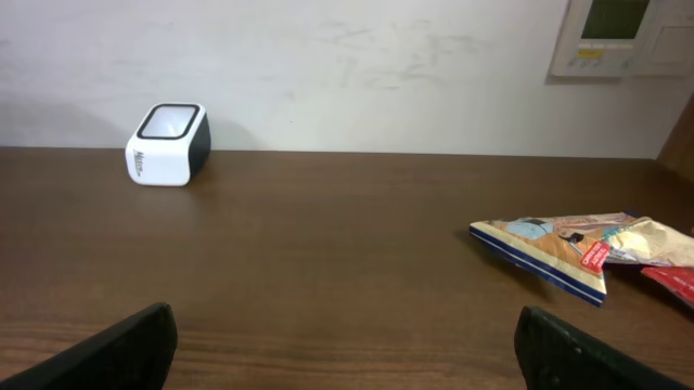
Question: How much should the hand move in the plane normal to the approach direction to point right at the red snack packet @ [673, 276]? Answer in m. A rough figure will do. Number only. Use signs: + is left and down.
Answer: (-0.30, 0.13)

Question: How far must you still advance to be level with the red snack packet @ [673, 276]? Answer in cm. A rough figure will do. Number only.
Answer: 19

